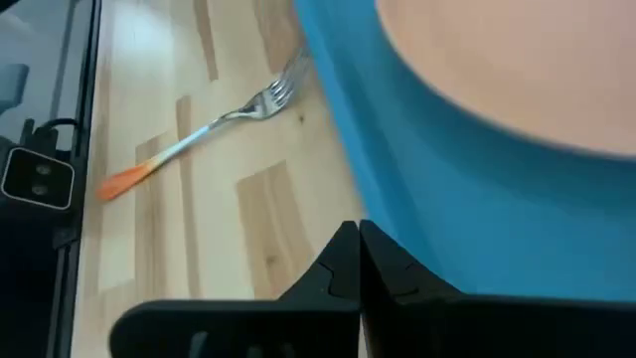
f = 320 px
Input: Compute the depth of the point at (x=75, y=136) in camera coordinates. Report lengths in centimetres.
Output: 33.8
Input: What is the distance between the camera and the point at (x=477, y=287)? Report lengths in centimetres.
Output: 13.8
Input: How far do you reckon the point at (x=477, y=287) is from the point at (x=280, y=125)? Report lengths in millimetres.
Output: 151
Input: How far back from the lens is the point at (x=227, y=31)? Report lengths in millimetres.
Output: 288
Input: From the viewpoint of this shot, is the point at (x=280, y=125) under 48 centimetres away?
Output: yes
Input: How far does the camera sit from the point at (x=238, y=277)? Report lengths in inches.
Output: 7.7
